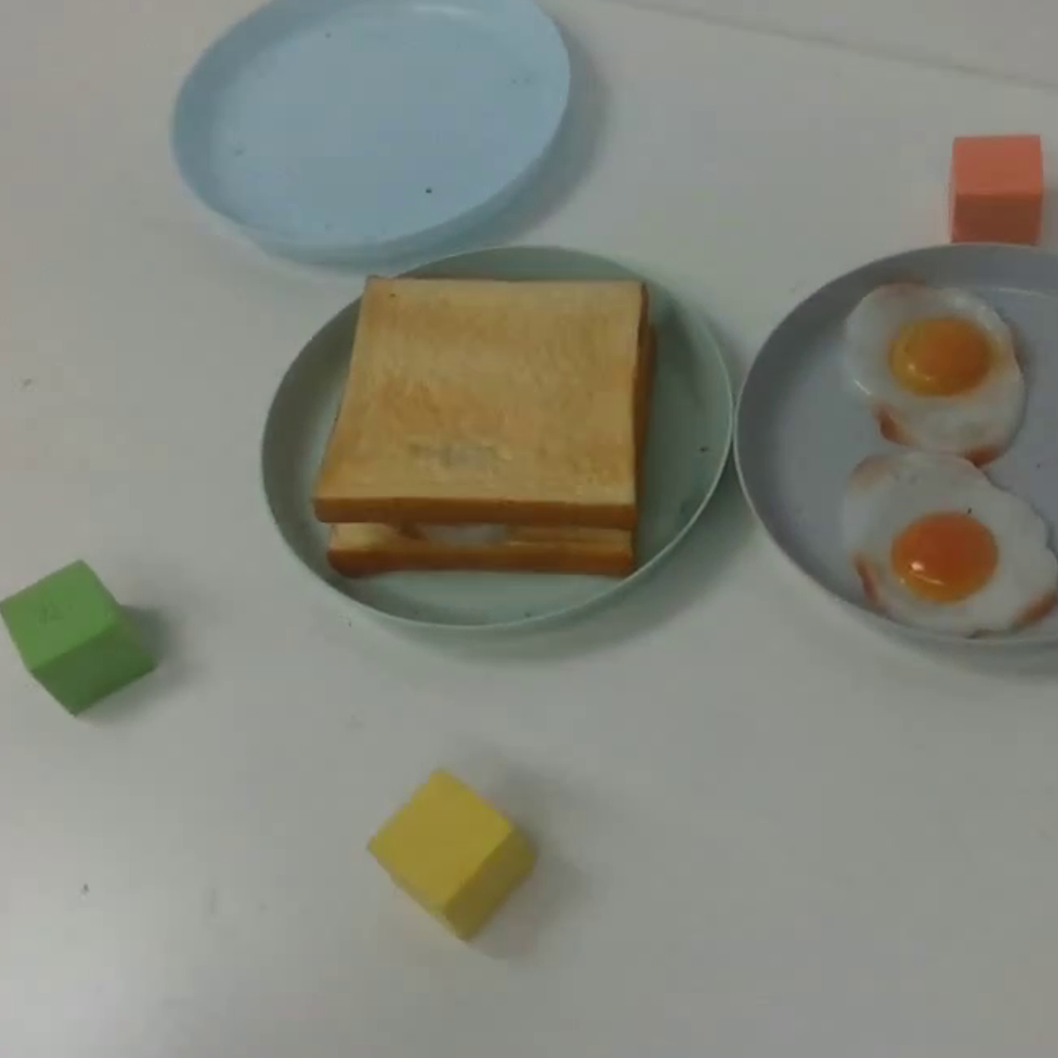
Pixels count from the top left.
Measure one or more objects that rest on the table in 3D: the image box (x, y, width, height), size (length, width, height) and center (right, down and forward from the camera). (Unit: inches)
yellow cube: [369, 771, 167, 169]; [1.5, 1.5, 1.4]; [-0.9, 4.3, 19.3] in
orange block: [950, 136, 95, 109]; [1.4, 1.4, 1.4]; [7.6, -5.5, 23.9] in

